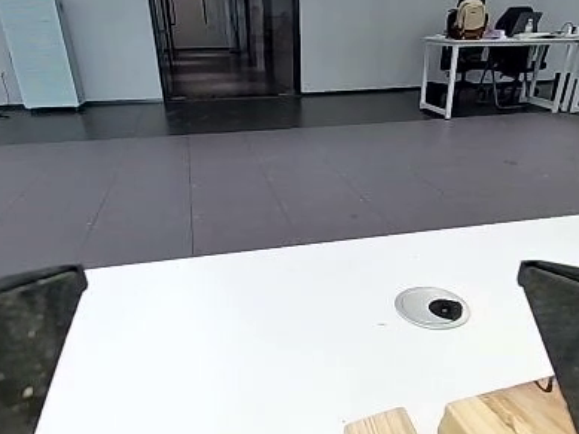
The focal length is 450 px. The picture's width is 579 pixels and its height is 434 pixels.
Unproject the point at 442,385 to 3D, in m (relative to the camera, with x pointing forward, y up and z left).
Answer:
(0.291, -0.116, -0.105)

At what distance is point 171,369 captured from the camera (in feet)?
1.066

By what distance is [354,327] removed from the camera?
14.15 inches

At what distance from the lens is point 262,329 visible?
0.364 meters

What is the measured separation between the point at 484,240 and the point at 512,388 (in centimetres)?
28.1

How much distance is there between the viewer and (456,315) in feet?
1.196

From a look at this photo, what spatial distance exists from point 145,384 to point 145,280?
15.0cm

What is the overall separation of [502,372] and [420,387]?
2.48 inches

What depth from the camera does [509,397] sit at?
246mm

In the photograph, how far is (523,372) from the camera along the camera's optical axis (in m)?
0.297

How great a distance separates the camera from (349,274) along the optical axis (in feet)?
1.453

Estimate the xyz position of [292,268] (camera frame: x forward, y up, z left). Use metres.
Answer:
(0.458, -0.053, -0.003)

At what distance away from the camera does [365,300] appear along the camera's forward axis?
398 mm

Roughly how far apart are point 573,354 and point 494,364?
0.883ft

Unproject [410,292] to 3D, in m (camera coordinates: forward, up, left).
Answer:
(0.406, -0.070, -0.112)

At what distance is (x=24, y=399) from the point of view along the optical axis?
7.8 cm
